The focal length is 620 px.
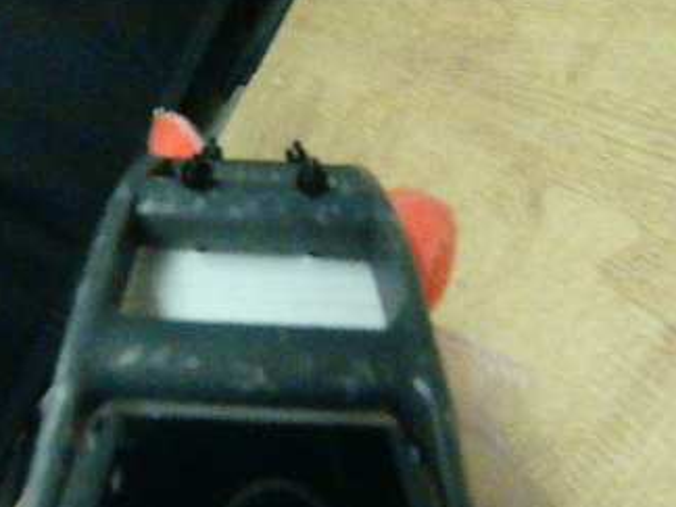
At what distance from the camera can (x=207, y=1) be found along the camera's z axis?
27.06 inches

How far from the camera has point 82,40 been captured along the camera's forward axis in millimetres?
617

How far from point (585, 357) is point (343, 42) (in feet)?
1.18

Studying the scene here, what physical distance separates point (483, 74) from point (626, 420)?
0.19 metres

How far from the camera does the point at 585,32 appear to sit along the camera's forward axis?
28.2 centimetres

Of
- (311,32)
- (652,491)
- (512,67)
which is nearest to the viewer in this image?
(652,491)

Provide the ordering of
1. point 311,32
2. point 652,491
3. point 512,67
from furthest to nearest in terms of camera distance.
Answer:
point 311,32 → point 512,67 → point 652,491

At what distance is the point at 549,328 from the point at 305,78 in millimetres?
369

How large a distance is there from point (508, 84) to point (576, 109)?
0.05 m

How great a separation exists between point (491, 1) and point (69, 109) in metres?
0.48

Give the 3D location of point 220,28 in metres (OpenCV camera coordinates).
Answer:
(-0.146, -0.271, 0.700)

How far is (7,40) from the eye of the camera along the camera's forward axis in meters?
0.57

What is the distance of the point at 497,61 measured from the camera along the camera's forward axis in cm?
31.9

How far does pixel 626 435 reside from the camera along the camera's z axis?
0.638ft

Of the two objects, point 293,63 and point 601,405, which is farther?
point 293,63

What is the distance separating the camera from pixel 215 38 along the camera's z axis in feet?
2.30

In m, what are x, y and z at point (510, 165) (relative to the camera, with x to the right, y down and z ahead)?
(0.074, -0.038, 0.280)

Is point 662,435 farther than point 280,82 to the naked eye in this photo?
No

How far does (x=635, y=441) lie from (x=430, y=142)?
0.18 m

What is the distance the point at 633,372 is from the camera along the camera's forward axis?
0.20 m

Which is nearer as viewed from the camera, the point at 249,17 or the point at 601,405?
the point at 601,405

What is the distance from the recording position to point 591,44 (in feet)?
0.90

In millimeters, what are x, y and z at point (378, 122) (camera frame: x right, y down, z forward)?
(24, -82, 391)
